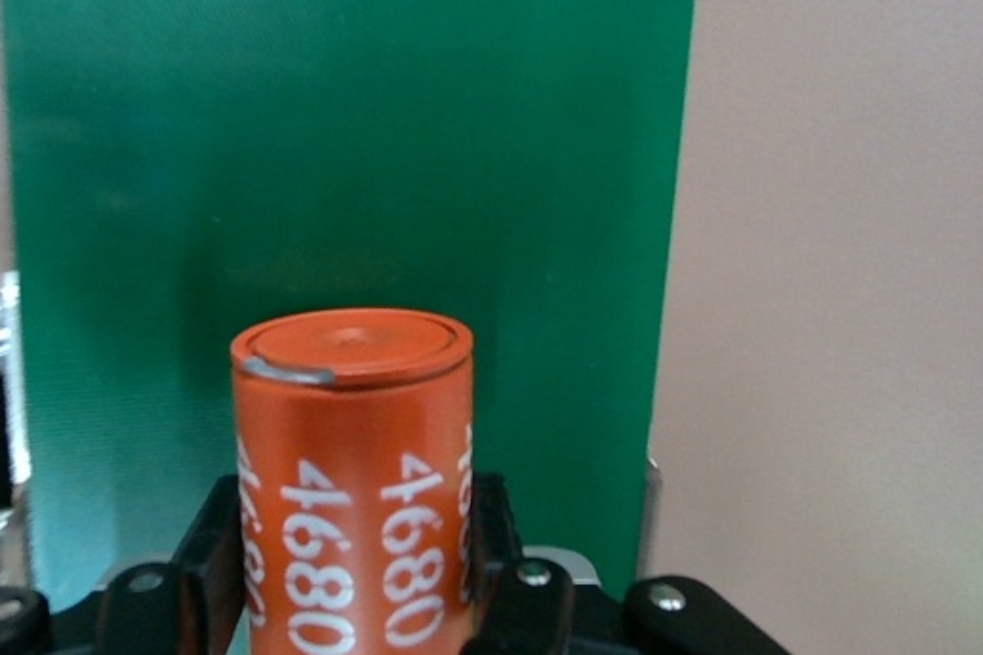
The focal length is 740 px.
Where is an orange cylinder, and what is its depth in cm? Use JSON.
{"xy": [353, 398], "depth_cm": 11.8}
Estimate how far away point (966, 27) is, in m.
0.277
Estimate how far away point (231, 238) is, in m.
0.159
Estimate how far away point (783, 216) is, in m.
0.274
